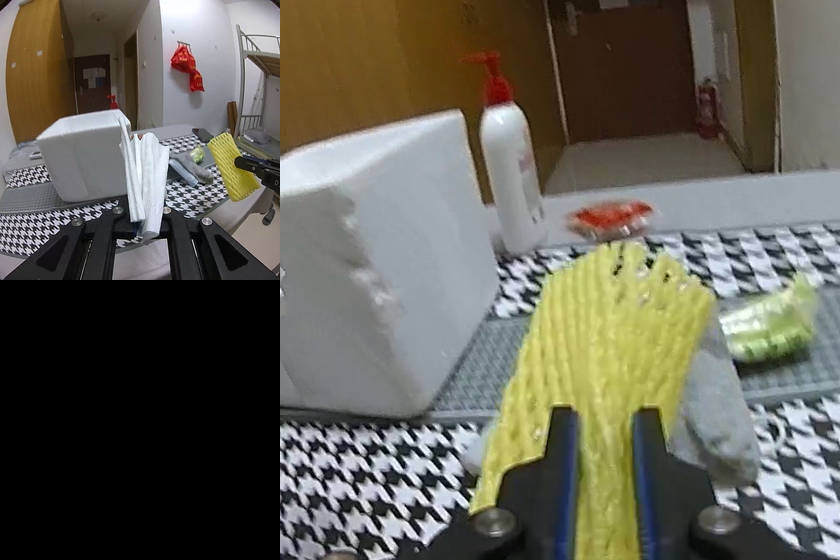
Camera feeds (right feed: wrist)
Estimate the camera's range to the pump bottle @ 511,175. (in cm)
That's 47.0 cm.

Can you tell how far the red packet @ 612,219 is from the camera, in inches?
Roughly 19.8 in from the viewpoint.

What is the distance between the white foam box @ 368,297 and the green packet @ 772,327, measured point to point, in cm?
Just about 23.9 cm.

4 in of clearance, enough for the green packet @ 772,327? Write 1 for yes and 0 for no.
1

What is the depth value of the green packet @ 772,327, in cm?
It's 30.6 cm away.

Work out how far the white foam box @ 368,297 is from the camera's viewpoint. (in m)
Approximately 0.266 m.

